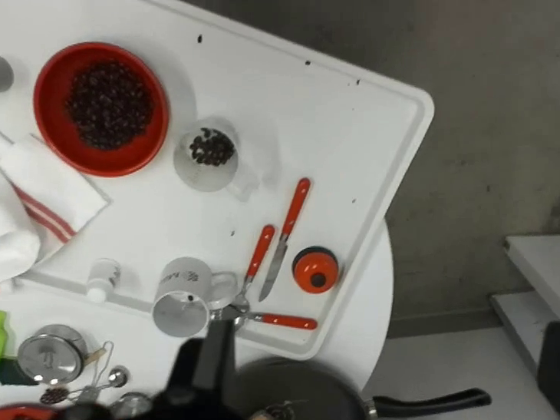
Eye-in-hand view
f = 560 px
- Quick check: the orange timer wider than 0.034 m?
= yes
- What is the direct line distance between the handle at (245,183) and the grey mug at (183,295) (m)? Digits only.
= 0.182
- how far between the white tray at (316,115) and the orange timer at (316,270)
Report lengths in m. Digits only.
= 0.218
